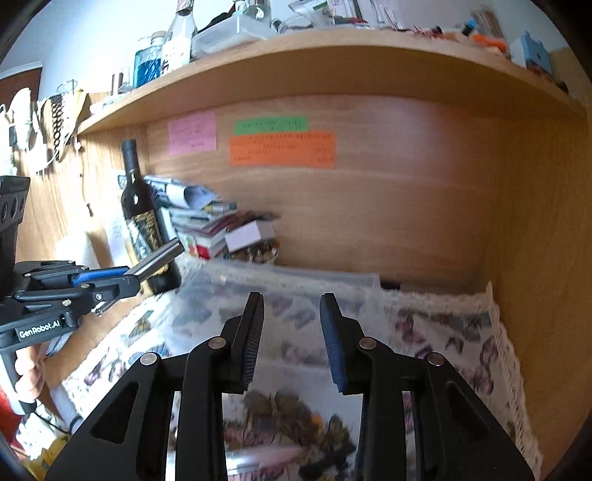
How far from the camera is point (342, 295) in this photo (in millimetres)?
369

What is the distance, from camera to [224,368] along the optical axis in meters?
0.068

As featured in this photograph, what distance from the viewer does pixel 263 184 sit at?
0.426m

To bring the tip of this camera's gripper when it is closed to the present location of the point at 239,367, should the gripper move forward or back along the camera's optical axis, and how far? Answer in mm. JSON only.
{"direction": "back", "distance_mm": 61}

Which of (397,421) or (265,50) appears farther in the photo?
(265,50)

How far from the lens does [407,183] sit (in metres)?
0.336

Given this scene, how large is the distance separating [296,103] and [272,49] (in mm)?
220

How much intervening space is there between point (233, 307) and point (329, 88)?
0.370 metres

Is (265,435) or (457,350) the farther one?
(457,350)

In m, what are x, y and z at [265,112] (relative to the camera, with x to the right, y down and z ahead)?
(-0.045, -0.238, 0.359)

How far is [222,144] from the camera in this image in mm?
414

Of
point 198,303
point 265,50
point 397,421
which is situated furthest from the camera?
point 198,303

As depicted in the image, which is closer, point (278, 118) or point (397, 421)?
point (397, 421)

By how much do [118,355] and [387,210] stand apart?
492 millimetres

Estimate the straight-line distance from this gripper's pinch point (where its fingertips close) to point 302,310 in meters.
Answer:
0.228

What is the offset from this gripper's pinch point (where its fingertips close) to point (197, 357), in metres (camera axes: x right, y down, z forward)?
(-0.033, 0.002, -0.062)

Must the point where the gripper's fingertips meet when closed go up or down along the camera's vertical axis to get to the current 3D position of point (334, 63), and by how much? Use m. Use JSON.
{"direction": "up", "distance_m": 0.210}

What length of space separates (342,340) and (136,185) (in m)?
0.387

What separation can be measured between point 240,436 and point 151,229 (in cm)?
33.5

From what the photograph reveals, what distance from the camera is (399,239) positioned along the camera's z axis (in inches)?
15.04

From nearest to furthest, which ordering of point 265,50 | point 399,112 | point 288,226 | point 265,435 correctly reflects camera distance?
point 265,50 < point 265,435 < point 399,112 < point 288,226

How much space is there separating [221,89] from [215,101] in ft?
0.296

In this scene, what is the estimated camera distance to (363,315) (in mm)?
326

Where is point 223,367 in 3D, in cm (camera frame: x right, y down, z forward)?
(-2.3, 4.2, 6.8)

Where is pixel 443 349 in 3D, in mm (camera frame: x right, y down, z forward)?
(214, 146, 243)

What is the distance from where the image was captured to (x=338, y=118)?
0.327 metres

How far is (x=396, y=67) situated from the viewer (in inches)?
5.96
